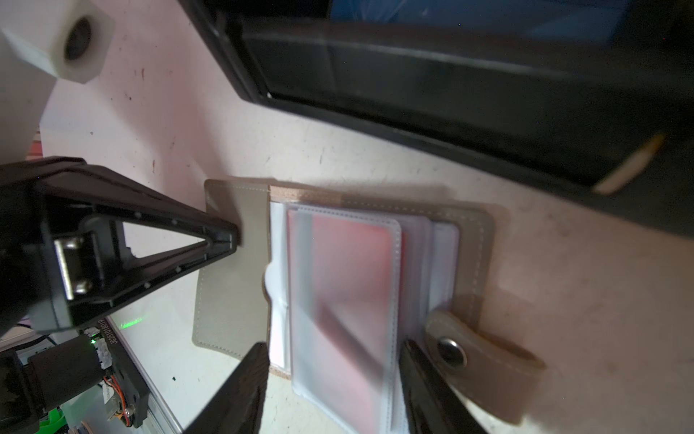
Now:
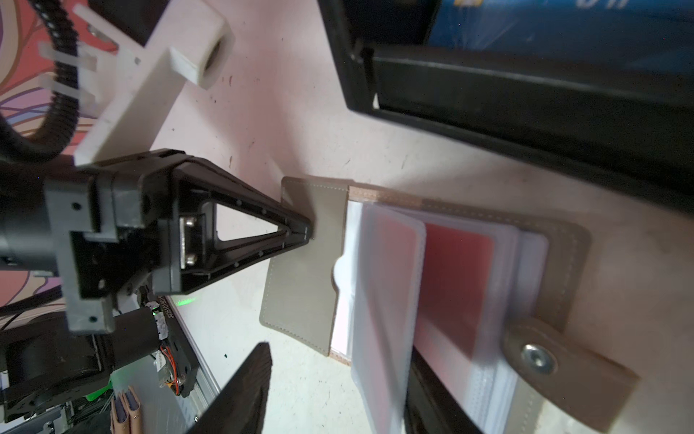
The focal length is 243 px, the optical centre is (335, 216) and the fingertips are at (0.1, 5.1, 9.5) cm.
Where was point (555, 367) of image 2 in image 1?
[465, 361]
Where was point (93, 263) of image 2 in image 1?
out of view
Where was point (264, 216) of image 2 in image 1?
[176, 227]
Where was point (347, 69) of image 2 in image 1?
[221, 51]
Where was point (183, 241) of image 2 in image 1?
[65, 267]
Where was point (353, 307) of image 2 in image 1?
[285, 317]
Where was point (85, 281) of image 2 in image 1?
out of view
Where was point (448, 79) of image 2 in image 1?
[320, 56]
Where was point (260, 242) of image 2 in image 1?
[180, 255]
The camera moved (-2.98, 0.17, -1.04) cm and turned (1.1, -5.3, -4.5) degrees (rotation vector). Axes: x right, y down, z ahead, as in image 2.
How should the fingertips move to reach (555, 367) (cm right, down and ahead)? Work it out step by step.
Match in image 1: (465, 361)
Lens distortion: small
With the camera's turn undone = (465, 361) rotated by (-1.1, 5.3, 4.5) degrees = (484, 387)
Disparity in x = 484 − 555 = -71 px
Pixels from centre = 484 − 335 = 149 px
Depth = (focal length × move right − pixels from centre × move ahead) / disparity = (243 × (-2.98) − 149 × (-1.04)) / (-71) = (-724.14 − (-154.96)) / (-71) = -569.18 / (-71) = 8.0 cm
Right of the camera ≈ 7.3 cm
Down from the camera ≈ 4.6 cm
Offset = (right, down, depth) − fingertips = (7.3, 4.6, 8.0) − (0.1, 5.1, 9.5) = (7.2, -0.5, -1.5) cm
Between the fingers? no
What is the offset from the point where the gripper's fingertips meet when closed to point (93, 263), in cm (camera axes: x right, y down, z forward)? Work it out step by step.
Match in image 1: out of view, so can't triangulate
Depth ≈ 10.5 cm
Right of the camera = (x − centre x) × depth / focal length = (93 − 335) × 10.5 / 243 = -10.5 cm
Down from the camera = (y − centre y) × depth / focal length = (263 − 216) × 10.5 / 243 = 2.0 cm
Offset = (right, down, depth) − fingertips = (-10.5, 2.0, 10.5) − (0.1, 5.1, 9.5) = (-10.6, -3.1, 1.0) cm
Between the fingers? no
